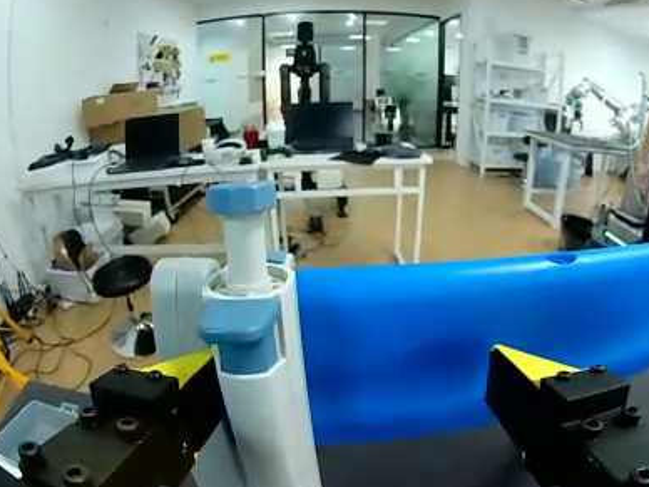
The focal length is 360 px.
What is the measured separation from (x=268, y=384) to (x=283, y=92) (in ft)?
9.771

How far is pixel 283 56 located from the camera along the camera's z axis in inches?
198.12

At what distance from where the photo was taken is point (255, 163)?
1.575 metres

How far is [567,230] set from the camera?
205.9 cm

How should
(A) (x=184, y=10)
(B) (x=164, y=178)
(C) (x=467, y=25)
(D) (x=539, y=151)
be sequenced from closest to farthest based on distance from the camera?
(B) (x=164, y=178), (D) (x=539, y=151), (C) (x=467, y=25), (A) (x=184, y=10)

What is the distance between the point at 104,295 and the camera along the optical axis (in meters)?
1.330

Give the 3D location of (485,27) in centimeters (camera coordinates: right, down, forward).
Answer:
(197.6, -269.8, 351.3)

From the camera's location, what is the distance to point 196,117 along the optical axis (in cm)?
317.8

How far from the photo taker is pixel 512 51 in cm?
357.2

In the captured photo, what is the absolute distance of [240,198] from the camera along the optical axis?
0.085 metres

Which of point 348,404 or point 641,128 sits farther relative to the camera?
point 641,128

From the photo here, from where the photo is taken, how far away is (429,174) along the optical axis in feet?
13.407

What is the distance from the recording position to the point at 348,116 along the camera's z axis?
6.214 ft

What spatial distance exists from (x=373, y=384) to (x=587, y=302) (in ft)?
0.300

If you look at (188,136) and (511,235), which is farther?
(188,136)

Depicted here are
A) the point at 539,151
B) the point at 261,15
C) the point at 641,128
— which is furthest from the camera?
the point at 261,15

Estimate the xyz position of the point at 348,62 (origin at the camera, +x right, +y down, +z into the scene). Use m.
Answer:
(0.339, -2.827, 5.061)

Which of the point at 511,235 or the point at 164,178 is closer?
the point at 164,178

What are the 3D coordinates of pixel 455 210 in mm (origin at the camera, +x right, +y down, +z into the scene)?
(1168, -292, 3012)

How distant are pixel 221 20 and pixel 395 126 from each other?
4.726 metres

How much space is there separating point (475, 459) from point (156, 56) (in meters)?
4.652

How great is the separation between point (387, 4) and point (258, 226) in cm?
587.1

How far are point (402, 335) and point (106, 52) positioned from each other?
3721 millimetres
